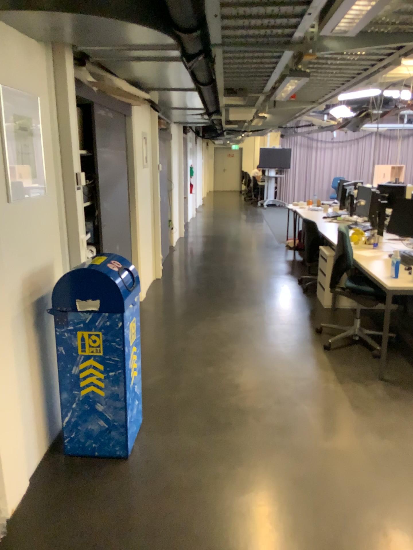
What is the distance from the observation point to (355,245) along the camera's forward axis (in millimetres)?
4141

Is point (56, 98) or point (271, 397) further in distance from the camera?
point (271, 397)

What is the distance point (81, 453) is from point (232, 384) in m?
1.20

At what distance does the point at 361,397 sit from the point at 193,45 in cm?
244

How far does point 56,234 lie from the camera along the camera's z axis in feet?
8.61

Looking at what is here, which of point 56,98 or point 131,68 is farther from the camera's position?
point 131,68

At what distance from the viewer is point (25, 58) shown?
2.19m

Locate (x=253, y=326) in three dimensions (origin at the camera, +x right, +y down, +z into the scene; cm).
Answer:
(47, 56, 441)

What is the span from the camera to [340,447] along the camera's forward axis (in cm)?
259

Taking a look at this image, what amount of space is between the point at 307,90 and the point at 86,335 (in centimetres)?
247

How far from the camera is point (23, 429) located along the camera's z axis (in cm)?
223

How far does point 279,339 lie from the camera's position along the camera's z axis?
4094 mm

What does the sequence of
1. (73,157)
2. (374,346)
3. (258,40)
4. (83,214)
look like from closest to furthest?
(258,40) → (73,157) → (83,214) → (374,346)

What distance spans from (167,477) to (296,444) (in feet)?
2.52

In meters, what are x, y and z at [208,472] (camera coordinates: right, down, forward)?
(0.02, 1.06, 2.37)

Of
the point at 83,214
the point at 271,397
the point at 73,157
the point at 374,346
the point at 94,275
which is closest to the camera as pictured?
the point at 94,275

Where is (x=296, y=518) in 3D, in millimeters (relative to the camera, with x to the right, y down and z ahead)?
(418, 1142, 2082)

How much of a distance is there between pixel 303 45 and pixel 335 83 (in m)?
1.35

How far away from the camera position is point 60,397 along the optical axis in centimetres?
249

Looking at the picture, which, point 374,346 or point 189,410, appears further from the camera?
point 374,346

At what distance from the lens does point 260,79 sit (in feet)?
9.63

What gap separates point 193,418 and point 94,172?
2.07 meters

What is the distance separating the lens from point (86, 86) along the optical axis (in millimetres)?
3156
